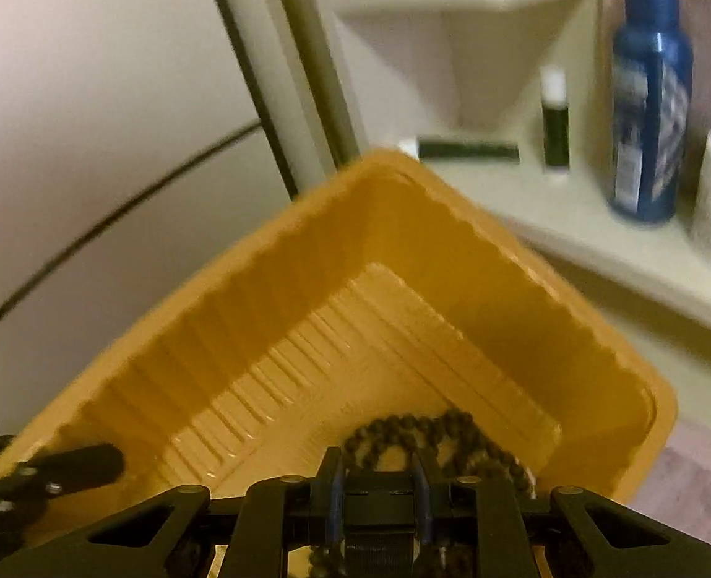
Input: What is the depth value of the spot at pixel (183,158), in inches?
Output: 17
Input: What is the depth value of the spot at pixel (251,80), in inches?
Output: 18
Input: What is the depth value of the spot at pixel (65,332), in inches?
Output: 16
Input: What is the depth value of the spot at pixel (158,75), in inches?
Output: 15
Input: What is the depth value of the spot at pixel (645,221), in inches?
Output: 8
